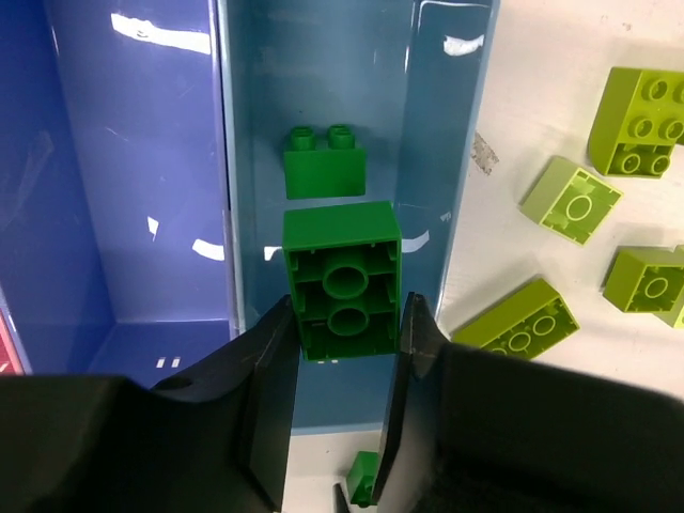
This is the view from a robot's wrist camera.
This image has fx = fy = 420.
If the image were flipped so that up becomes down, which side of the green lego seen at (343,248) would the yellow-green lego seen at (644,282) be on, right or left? Right.
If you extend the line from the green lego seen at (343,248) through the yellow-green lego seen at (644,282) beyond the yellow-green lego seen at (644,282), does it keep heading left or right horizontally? Right.
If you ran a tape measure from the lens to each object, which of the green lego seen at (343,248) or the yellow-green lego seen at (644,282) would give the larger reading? The yellow-green lego.
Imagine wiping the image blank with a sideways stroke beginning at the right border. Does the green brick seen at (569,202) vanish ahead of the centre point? Yes.
